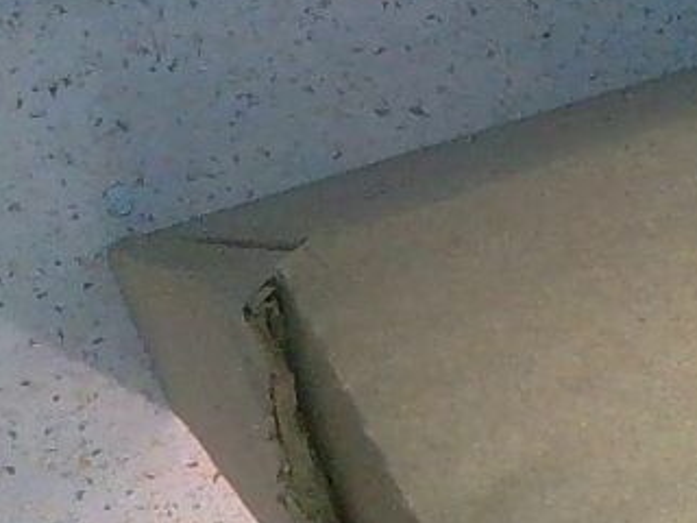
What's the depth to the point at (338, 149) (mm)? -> 258
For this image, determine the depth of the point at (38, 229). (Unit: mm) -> 231
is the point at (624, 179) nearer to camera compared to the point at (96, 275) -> yes
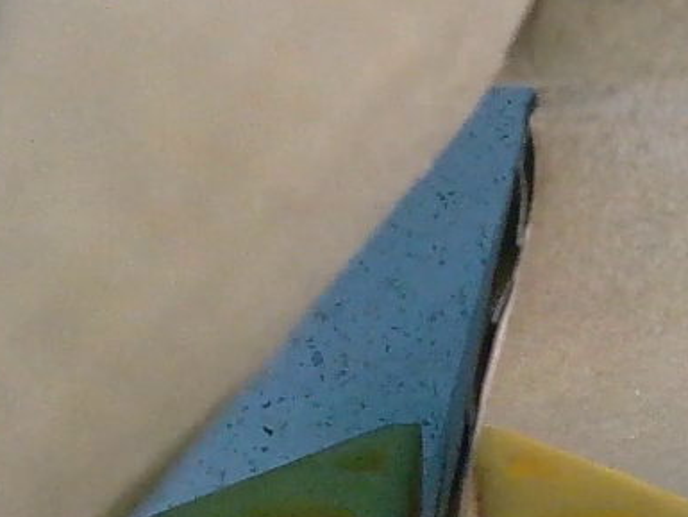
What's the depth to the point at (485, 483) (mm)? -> 74
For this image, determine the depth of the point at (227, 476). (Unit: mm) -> 238
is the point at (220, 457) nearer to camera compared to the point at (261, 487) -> no
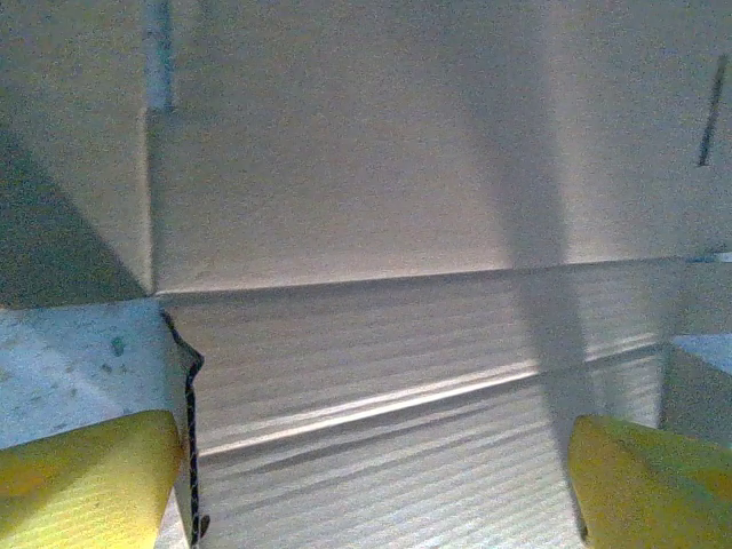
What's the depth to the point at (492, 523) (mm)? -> 210
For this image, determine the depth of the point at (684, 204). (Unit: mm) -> 250
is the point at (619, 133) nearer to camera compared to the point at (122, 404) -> no
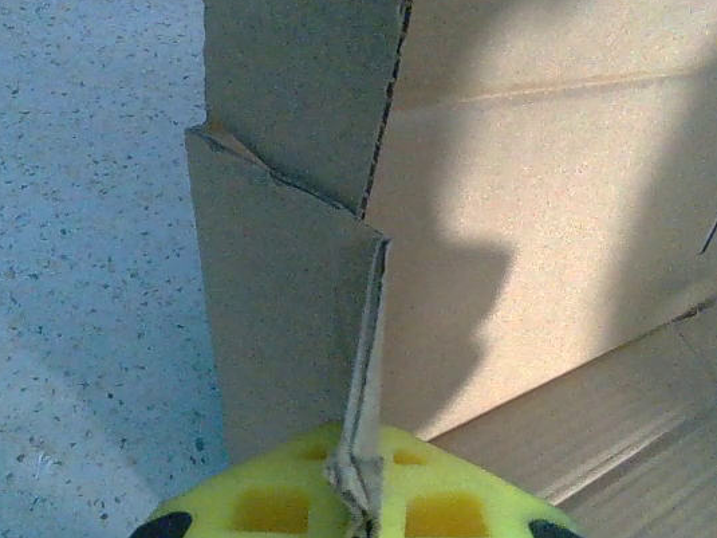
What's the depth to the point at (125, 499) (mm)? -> 193
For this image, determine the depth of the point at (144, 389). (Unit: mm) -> 216
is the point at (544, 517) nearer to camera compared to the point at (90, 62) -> yes
